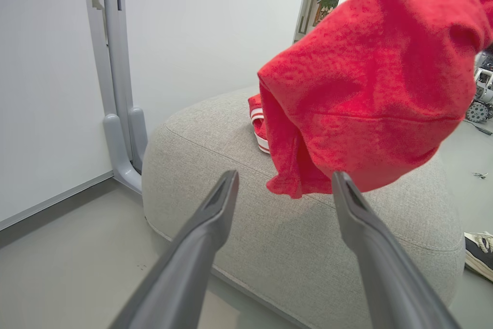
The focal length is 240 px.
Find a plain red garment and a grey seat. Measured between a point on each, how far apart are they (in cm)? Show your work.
Plain red garment: pixel (366, 88), depth ≈ 14.1 cm
Grey seat: pixel (285, 258), depth ≈ 33.6 cm
Gap across the image ≈ 18.5 cm
Depth gap = 33.6 - 14.1 = 19.5 cm
Distance = sqrt(gap across the image^2 + depth gap^2) = sqrt(18.5^2 + 19.5^2) = 26.9 cm
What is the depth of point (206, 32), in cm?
72.6
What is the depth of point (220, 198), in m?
0.085
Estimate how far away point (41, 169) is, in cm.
46.5
